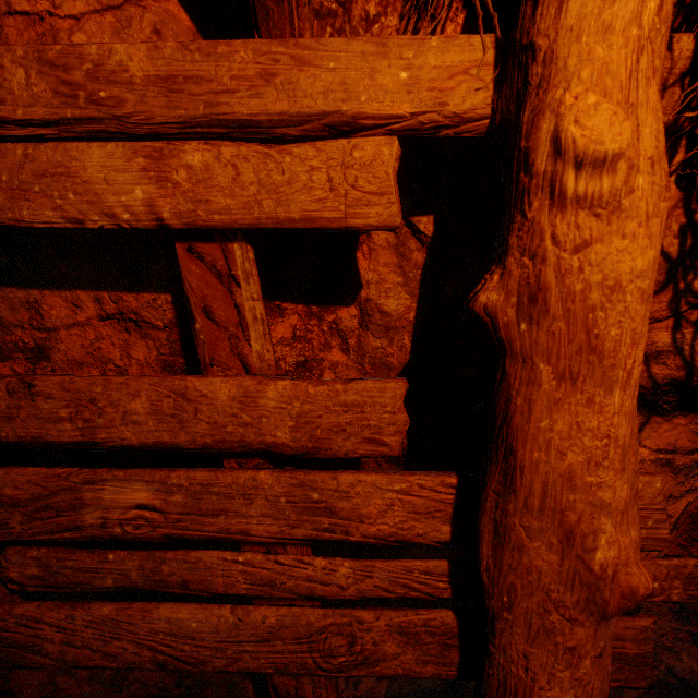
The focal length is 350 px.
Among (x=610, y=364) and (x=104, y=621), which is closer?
(x=610, y=364)

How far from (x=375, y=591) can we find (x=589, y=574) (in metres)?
0.65

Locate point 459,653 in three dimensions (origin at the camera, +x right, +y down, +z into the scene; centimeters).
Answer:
(37, 102, 117)

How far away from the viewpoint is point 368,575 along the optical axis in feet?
3.79

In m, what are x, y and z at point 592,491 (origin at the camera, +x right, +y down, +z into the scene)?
(0.56, 0.33, 0.81)

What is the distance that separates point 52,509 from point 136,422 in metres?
0.43

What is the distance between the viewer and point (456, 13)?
117 cm

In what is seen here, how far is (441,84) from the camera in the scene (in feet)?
3.24

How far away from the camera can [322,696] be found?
1.28 meters

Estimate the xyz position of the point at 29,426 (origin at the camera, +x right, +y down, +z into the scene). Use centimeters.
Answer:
(-101, 25, 111)

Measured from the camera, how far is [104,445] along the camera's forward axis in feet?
3.66

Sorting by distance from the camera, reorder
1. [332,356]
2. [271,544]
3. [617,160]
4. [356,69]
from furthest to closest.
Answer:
[332,356] > [271,544] > [356,69] > [617,160]

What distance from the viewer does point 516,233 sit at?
82 cm

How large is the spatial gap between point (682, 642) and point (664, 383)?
1718 mm

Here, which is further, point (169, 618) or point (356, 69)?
point (169, 618)

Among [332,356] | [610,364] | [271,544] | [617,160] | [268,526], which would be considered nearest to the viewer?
[617,160]

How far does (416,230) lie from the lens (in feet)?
4.80

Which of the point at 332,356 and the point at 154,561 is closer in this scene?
the point at 154,561

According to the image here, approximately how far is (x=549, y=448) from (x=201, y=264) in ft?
3.69

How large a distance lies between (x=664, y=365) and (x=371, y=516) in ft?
4.48

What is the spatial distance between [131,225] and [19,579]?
1.26 metres

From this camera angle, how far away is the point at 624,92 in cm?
73

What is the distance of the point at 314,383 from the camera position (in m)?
1.09
